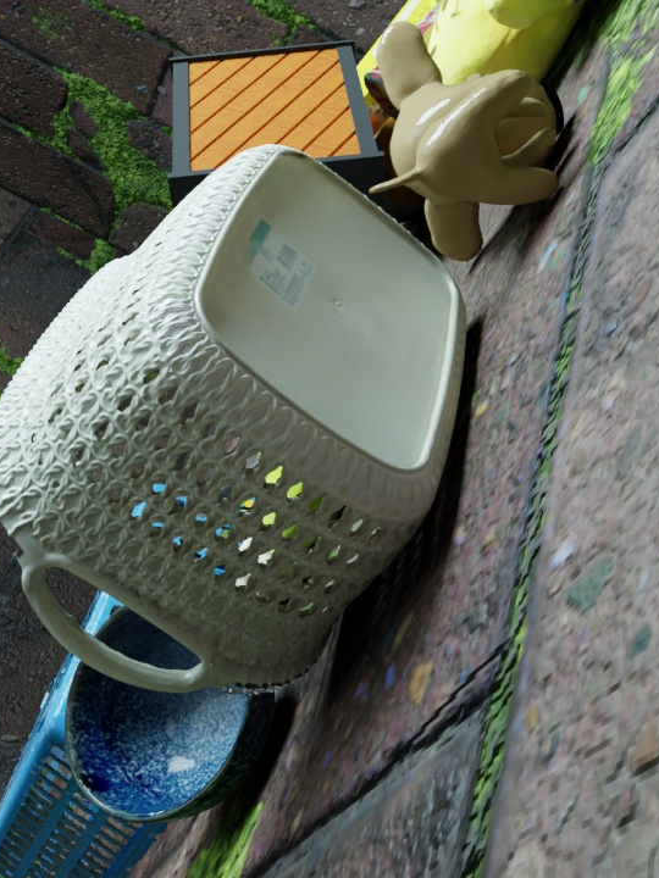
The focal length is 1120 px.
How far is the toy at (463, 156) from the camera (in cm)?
56.8
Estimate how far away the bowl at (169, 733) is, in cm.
56.0
